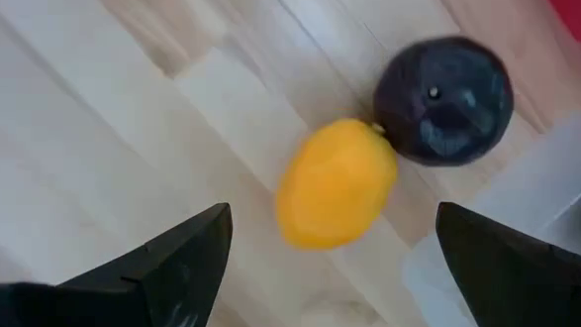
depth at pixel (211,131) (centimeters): 19
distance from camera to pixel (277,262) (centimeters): 20
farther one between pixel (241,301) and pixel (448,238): pixel (241,301)
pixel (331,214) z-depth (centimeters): 15
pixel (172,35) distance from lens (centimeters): 18
